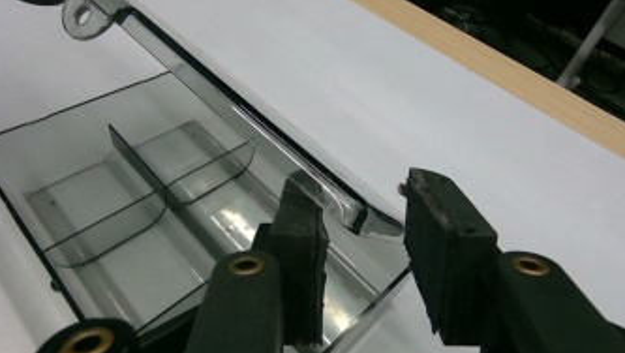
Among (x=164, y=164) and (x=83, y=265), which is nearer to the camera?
(x=83, y=265)

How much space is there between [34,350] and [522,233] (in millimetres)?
269

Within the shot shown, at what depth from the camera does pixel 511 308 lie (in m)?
0.06

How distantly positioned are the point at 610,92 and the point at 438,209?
1872mm

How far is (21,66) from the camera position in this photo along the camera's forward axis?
0.30 metres

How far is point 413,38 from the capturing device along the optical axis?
0.40m

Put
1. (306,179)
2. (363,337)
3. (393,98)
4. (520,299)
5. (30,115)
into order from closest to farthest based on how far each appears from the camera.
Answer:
1. (520,299)
2. (306,179)
3. (363,337)
4. (30,115)
5. (393,98)

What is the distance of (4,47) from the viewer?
0.32 metres

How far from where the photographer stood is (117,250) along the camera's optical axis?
217 mm

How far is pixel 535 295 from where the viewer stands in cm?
6.0

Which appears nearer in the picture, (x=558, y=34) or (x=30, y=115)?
(x=30, y=115)

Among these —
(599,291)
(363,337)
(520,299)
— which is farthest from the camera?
(599,291)

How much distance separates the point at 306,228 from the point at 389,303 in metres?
0.16

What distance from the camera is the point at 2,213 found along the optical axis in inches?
8.88

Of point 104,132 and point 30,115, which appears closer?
point 104,132

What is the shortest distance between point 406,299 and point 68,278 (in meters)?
0.17

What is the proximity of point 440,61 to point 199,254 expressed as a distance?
11.04 inches

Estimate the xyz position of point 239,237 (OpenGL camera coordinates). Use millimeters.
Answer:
(-41, -34, -230)

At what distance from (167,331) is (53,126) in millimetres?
194

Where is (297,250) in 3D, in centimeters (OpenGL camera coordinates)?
(-0.3, -1.3, -7.2)

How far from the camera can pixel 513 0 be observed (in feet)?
4.66

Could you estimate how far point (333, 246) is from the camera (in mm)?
231

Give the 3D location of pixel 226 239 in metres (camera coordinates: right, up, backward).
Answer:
(-0.047, -0.035, -0.228)
